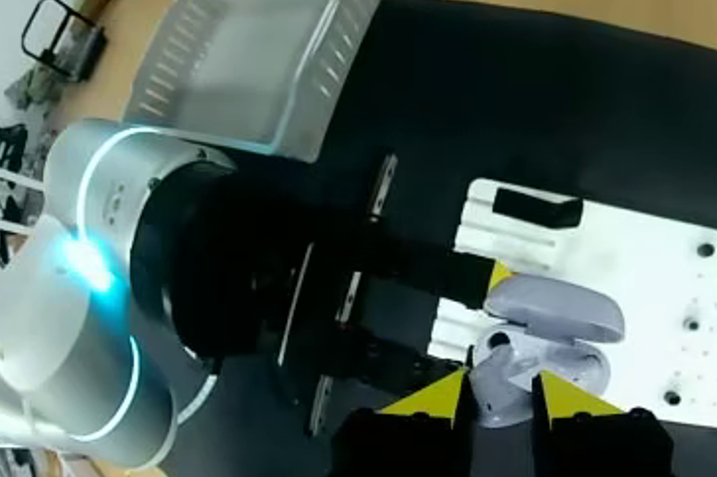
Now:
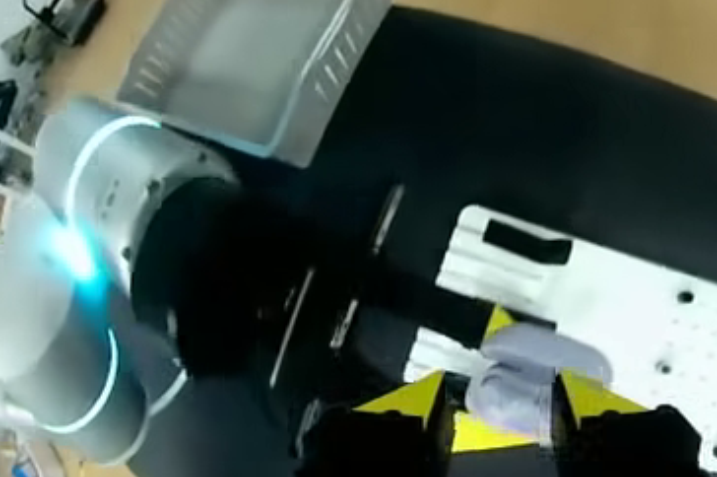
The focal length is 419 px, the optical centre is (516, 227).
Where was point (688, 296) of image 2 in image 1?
[709, 249]
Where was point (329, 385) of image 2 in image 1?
[339, 361]
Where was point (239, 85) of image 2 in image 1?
[241, 92]
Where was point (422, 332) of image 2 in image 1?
[443, 305]
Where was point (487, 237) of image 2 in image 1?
[497, 207]
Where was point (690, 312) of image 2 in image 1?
[713, 265]
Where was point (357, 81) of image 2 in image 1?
[356, 73]
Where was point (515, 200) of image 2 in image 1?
[522, 168]
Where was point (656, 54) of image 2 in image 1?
[659, 20]
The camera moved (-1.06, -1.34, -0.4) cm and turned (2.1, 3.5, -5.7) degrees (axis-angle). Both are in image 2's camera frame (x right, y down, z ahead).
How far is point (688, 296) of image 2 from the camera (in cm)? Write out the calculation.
Match in image 1: (709, 249)
Lens distortion: too large to triangulate
Depth by eye ≈ 32.0 cm
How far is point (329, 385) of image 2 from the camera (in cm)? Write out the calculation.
Match in image 1: (339, 361)
Lens distortion: too large to triangulate
Depth by eye ≈ 15.9 cm
